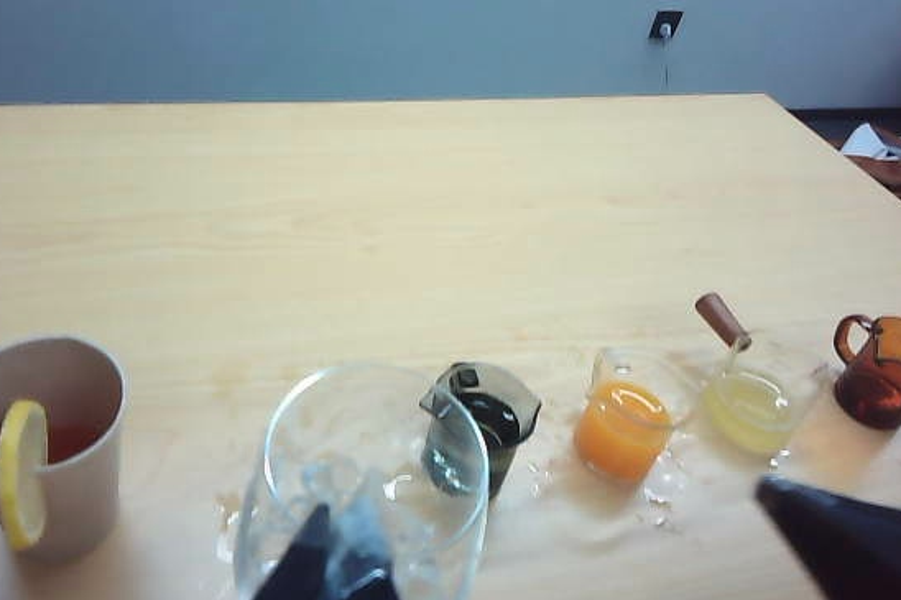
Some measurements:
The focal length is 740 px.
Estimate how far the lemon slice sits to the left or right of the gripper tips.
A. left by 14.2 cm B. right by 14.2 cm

A

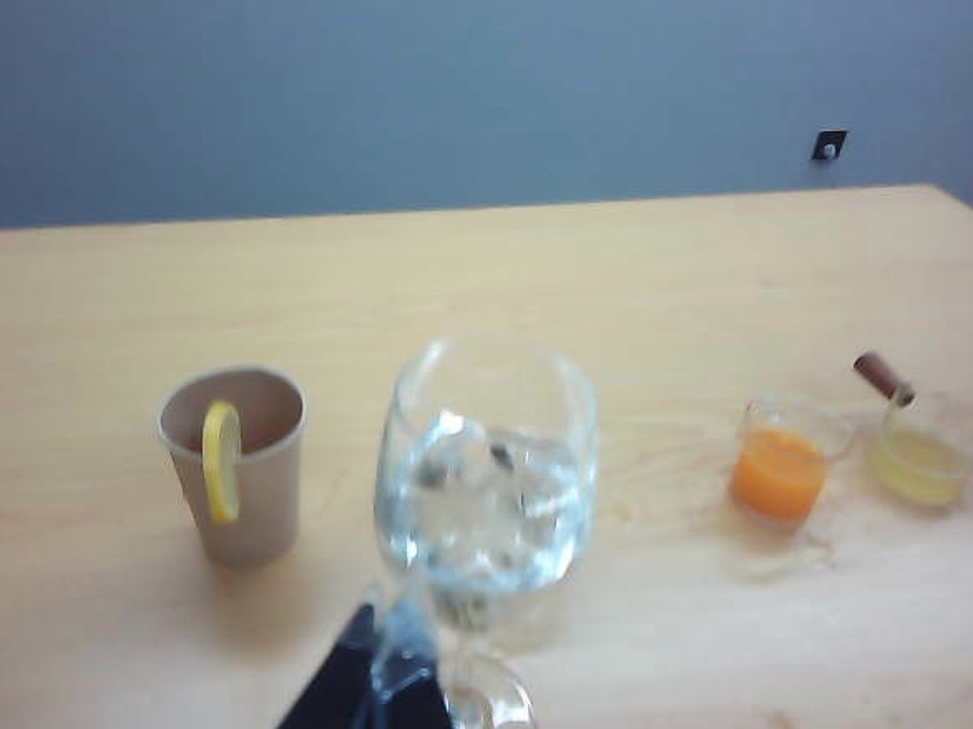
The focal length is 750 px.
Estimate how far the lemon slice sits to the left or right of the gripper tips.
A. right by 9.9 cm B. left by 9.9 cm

B

